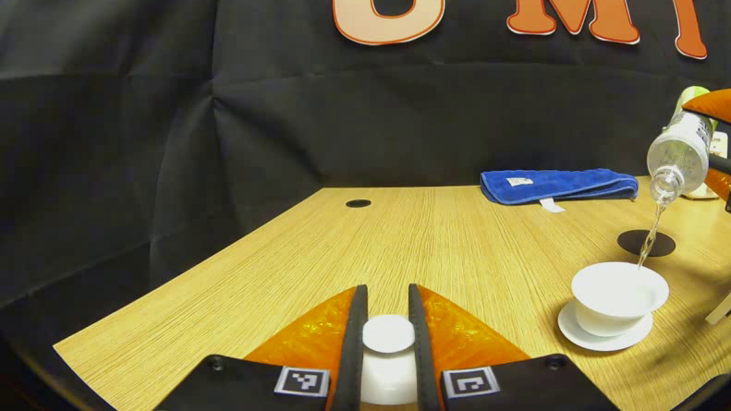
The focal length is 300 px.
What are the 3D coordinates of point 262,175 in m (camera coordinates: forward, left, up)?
(0.736, 0.269, 0.084)

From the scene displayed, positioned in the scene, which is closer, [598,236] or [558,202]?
[598,236]

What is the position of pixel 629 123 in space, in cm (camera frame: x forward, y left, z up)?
(48.4, -65.1, 20.0)

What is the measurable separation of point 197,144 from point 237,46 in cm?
29.3

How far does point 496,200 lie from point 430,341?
1.855ft

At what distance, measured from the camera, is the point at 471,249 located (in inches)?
15.89

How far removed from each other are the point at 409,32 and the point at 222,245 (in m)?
0.744

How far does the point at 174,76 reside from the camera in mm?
484

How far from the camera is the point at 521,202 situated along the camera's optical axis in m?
0.564

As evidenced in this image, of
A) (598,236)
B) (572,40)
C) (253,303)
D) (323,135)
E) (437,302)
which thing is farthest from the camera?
(323,135)

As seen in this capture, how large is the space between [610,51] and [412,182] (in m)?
0.640

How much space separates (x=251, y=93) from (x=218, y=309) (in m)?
0.582

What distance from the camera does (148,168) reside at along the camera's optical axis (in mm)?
472

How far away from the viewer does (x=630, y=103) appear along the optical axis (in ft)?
1.502

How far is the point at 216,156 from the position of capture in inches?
25.86

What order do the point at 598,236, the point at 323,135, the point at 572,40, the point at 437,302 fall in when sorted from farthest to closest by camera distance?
1. the point at 323,135
2. the point at 572,40
3. the point at 598,236
4. the point at 437,302

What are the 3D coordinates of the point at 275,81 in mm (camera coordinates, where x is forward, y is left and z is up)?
(653, 230, 341)

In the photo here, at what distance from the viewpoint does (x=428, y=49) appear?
1.863 feet

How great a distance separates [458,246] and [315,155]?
49.7 cm

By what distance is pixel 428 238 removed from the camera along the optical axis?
45.8cm

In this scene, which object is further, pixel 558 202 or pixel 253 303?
pixel 558 202

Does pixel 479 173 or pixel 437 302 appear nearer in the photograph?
pixel 437 302

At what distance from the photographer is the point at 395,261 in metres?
0.395
